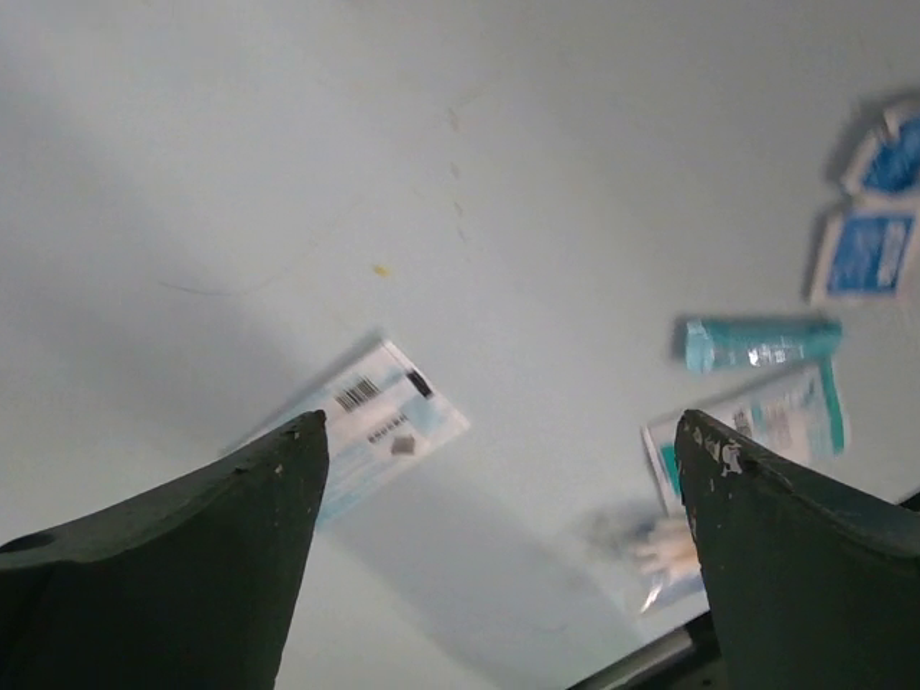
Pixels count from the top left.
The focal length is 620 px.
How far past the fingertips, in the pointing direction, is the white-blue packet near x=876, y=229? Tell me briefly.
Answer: 132 millimeters or so.
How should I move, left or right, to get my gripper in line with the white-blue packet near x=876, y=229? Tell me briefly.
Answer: I'd say right.
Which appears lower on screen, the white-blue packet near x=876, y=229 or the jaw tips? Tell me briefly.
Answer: In the camera image, the jaw tips appear lower than the white-blue packet near x=876, y=229.
